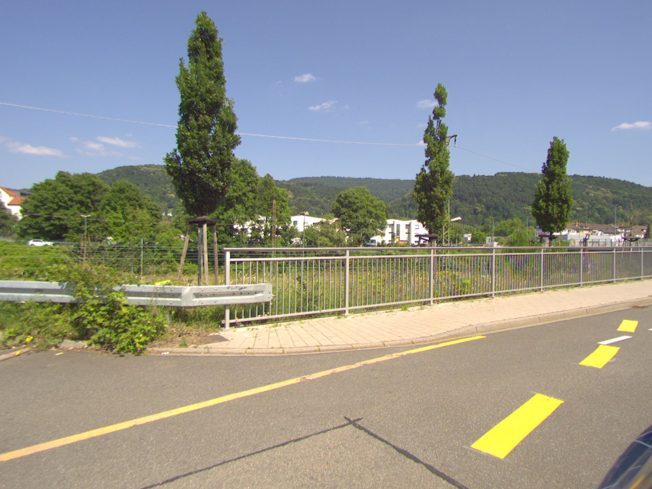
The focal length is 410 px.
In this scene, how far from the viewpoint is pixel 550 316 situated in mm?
8327

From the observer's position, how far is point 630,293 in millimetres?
11701

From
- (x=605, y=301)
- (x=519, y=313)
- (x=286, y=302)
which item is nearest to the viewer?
(x=286, y=302)

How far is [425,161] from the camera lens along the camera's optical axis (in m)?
12.9

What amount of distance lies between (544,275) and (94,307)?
13685 mm

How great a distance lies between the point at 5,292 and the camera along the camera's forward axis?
6.22 metres

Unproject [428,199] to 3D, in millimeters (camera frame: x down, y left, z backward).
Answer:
(-1314, -3089, -12346)

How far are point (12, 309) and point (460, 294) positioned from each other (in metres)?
8.95

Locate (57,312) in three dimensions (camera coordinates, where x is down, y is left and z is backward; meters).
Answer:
(1.02, 4.24, -6.36)

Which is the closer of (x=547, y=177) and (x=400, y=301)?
(x=400, y=301)

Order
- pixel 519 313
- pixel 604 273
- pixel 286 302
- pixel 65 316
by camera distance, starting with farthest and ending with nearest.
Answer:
pixel 604 273, pixel 519 313, pixel 286 302, pixel 65 316

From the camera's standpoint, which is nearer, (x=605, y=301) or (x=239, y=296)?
(x=239, y=296)

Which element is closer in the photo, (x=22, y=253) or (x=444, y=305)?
(x=444, y=305)

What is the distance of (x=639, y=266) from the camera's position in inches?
635

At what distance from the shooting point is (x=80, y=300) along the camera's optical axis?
584 centimetres

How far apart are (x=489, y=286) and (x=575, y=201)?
7.57 meters

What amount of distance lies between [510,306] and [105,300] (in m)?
7.95

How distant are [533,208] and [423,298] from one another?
32.3 ft

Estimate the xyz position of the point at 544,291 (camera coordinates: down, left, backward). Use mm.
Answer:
(1311, -6389, -12035)

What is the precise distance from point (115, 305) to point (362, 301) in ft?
16.2

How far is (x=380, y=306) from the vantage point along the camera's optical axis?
9.07 metres

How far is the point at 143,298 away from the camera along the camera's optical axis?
623 centimetres

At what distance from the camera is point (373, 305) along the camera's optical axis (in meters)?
8.53
